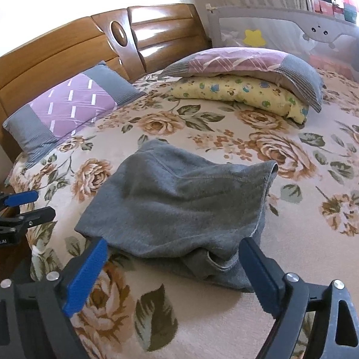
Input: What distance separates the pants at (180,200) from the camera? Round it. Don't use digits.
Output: Eleven inches.
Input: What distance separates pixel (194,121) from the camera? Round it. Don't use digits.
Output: Twenty-one inches.
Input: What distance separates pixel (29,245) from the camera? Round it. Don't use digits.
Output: Thirteen inches.
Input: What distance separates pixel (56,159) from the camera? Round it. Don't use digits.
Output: Twenty-one inches.
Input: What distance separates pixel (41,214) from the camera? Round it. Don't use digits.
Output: Seven inches.
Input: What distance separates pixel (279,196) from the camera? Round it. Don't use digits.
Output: Eleven inches.
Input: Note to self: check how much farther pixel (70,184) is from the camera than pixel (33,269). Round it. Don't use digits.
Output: Six inches.
